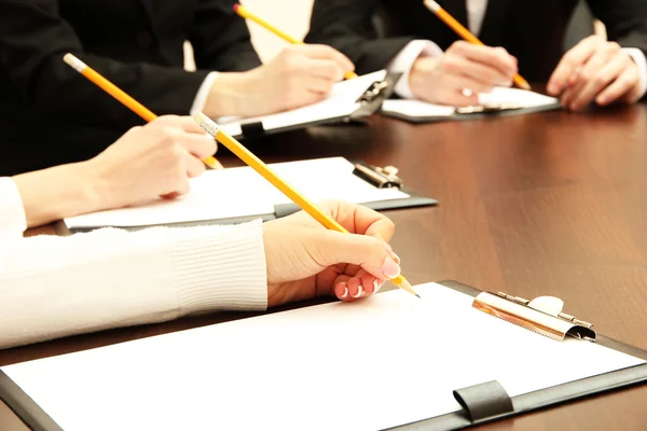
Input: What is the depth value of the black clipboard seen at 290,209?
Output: 1035 mm, roughly.
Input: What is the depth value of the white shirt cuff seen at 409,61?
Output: 1562 mm, roughly.
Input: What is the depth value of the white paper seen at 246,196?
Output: 1084 mm, roughly.
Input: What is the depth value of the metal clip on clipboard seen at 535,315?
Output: 820 mm, roughly.
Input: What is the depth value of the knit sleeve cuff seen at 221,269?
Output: 882 mm, roughly.
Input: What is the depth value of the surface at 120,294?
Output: 859 mm, roughly.
